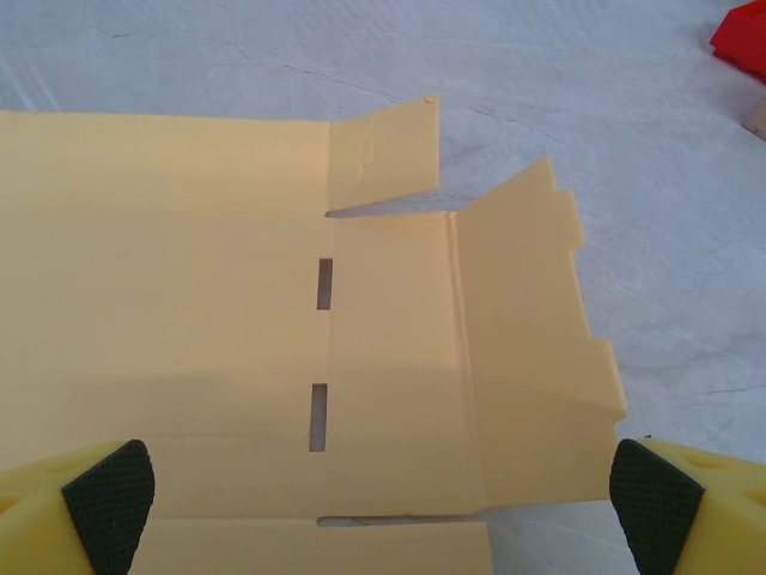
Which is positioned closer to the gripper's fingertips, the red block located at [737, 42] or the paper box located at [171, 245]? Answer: the paper box
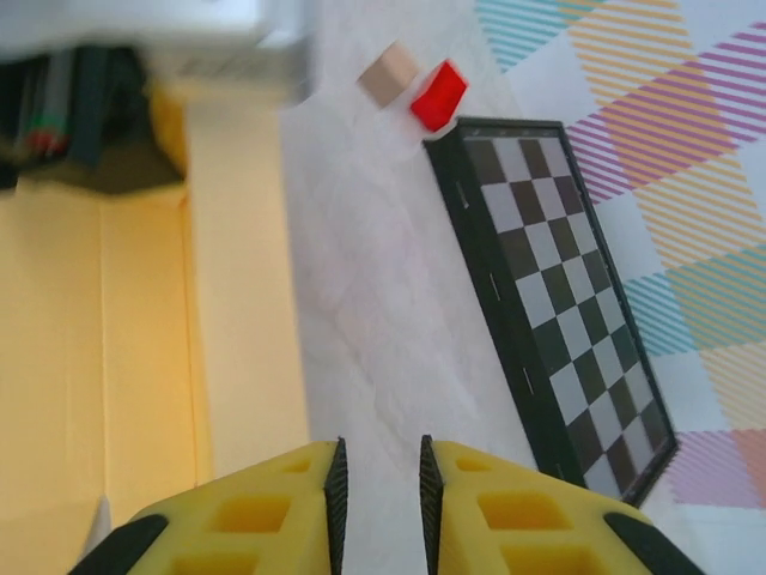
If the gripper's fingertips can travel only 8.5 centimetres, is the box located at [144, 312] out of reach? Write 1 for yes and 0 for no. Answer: 1
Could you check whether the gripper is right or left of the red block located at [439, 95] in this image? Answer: left
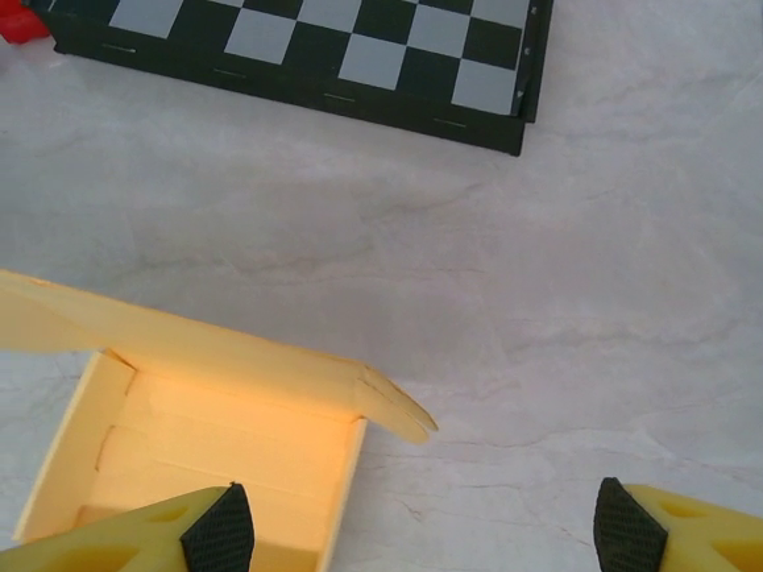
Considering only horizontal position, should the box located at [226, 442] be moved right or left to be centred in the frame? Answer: right
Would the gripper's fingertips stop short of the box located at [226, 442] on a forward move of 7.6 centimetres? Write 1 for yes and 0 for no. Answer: 1
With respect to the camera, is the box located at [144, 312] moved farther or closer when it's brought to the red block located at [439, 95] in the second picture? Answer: farther
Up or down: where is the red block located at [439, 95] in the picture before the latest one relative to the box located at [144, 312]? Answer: up
